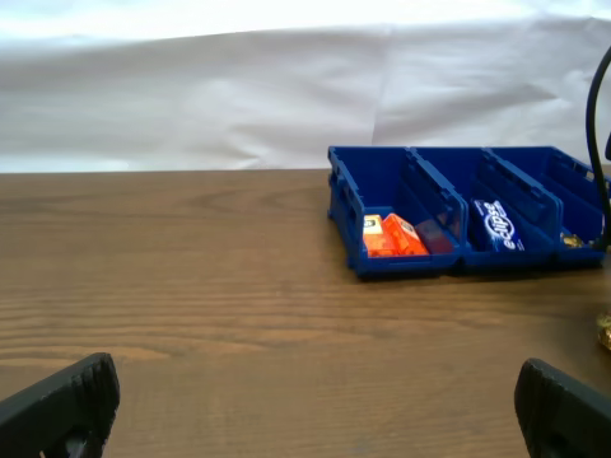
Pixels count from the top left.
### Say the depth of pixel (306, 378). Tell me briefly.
Looks like 30.2 cm.

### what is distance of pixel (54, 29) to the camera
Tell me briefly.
About 49.0 cm.

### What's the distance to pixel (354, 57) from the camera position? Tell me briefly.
About 54.4 cm.

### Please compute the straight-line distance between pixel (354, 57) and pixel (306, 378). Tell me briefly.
Straight line: 41.9 cm.

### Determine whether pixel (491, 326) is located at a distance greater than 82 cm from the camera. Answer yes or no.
no

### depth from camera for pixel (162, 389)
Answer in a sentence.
I'd say 28.9 cm.

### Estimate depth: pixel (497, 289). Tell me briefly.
Depth: 40.0 cm.

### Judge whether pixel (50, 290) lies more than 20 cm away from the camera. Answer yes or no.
yes

